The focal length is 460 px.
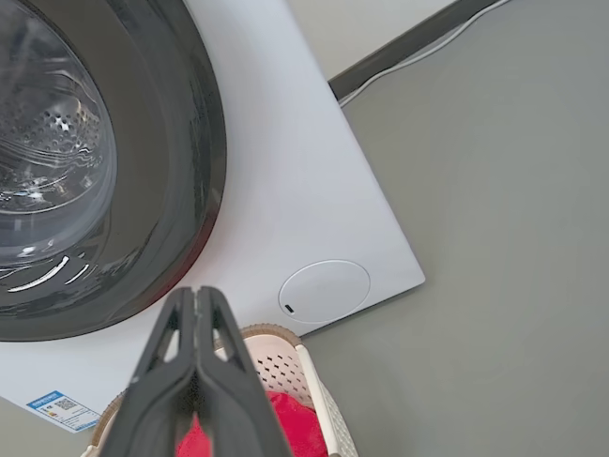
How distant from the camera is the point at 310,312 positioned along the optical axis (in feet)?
2.017

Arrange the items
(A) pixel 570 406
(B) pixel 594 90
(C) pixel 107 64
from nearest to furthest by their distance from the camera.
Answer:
1. (C) pixel 107 64
2. (A) pixel 570 406
3. (B) pixel 594 90

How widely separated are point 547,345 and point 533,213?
0.176 metres

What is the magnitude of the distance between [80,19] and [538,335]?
21.20 inches

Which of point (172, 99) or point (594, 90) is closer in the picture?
point (172, 99)

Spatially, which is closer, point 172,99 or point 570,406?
point 172,99

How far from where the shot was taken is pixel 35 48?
33.6 centimetres

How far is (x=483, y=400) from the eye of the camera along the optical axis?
1.731 feet

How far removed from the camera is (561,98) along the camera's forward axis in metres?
0.731

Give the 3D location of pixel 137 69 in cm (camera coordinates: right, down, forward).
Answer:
(-12.5, -12.1, 32.9)

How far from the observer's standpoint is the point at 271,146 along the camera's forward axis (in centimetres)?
44.0

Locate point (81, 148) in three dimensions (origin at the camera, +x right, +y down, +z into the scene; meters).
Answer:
(-0.215, -0.078, 0.412)

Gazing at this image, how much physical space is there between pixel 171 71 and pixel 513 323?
45.6cm

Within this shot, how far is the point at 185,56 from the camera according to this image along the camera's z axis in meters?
0.325

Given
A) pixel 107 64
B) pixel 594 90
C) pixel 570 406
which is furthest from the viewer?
pixel 594 90

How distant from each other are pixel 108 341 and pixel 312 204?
0.323m

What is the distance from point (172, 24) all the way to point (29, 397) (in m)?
0.607

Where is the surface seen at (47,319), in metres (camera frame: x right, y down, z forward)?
(-0.289, 0.106, 0.473)

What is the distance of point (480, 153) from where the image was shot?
2.409 feet

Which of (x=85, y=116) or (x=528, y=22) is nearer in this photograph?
(x=85, y=116)

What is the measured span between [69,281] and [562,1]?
875 millimetres

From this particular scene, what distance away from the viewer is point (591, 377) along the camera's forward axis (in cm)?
50.8

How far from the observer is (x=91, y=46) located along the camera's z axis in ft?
1.035
